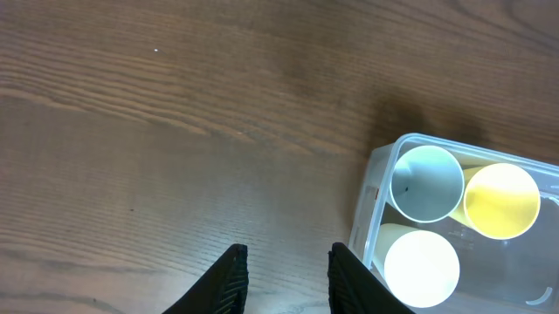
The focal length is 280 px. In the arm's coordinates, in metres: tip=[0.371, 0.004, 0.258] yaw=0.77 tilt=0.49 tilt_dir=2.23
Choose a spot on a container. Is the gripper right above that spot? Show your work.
Container: at (509, 267)
Spot straight below the gripper: (268, 189)
Offset right in the picture: about 0.327 m
Offset up in the picture: about -0.102 m
Picture right, in the arm's axes = (cos(yaw), sin(yaw)) = (cos(0.77), sin(0.77)) = (0.718, 0.696)
Picture up, in the arm's axes = (-sin(yaw), cos(yaw)) = (-0.696, 0.718)
Move = offset right * picture right + offset up * picture up = 0.327 * (0.718, 0.696) + (-0.102) * (-0.696, 0.718) = (0.306, 0.154) m
Goal = tip + move = (0.371, 0.004) + (0.306, 0.154) = (0.677, 0.158) m
Distance to move = sqrt(0.306^2 + 0.154^2) = 0.343 m
Lined up (within 0.02 m)? 0.343 >= 0.02, so no
